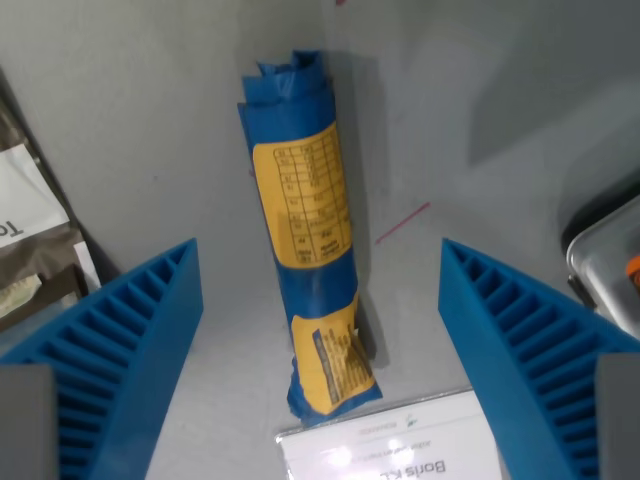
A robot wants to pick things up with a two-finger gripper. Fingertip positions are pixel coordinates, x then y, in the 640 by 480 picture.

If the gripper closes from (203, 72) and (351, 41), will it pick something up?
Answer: No

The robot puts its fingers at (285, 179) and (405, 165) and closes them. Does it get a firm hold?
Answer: No

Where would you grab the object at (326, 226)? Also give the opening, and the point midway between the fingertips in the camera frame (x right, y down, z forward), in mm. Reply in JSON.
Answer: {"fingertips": [[251, 254], [378, 234]], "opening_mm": 54, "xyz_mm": [-4, -1, 252]}

